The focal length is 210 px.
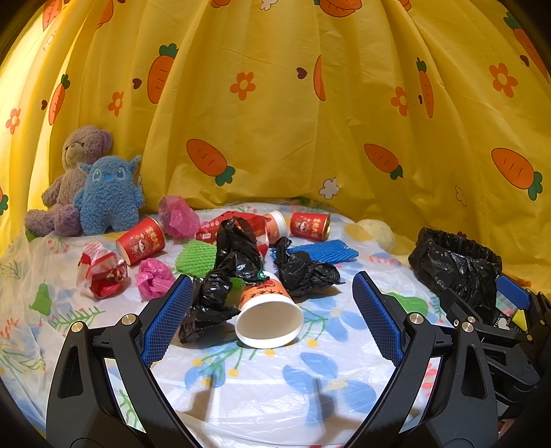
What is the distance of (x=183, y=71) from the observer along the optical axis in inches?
14.52

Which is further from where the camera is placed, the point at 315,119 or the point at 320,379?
the point at 315,119

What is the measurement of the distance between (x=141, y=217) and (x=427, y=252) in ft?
2.25

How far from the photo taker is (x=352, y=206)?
2.162 ft

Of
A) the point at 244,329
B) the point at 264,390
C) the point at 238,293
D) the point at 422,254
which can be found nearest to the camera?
the point at 264,390

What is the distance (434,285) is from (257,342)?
33.0 cm

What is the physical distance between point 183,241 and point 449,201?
2.467 ft

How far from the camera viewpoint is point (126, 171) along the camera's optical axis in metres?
0.43

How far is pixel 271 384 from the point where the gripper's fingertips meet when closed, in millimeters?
133

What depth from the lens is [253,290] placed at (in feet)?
0.72

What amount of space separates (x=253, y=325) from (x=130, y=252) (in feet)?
0.83

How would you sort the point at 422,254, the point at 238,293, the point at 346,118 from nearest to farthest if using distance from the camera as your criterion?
the point at 238,293
the point at 422,254
the point at 346,118

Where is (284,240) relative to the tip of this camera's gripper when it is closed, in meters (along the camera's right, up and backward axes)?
(0.016, 0.007, -0.142)

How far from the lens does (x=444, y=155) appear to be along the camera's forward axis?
1.420 feet

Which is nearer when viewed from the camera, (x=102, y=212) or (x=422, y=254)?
(x=422, y=254)

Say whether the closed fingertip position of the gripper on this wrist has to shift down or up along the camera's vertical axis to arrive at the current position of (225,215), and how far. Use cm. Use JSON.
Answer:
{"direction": "up", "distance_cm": 4.1}

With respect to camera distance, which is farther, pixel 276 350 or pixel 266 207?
pixel 266 207

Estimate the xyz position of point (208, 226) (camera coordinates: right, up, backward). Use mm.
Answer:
(-122, -15, -386)

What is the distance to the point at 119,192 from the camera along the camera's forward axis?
0.41 meters

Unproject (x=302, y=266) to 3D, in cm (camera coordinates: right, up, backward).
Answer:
(4.1, -6.3, -27.3)

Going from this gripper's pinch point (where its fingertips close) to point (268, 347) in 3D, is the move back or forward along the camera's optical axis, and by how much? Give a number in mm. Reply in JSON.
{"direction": "forward", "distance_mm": 77}

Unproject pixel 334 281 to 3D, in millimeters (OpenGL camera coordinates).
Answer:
(92, -92, -291)

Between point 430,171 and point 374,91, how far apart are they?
0.30 meters

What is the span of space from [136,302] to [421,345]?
32.1 centimetres

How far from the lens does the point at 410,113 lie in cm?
47.0

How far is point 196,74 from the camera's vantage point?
442 millimetres

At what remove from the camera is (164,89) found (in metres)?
0.38
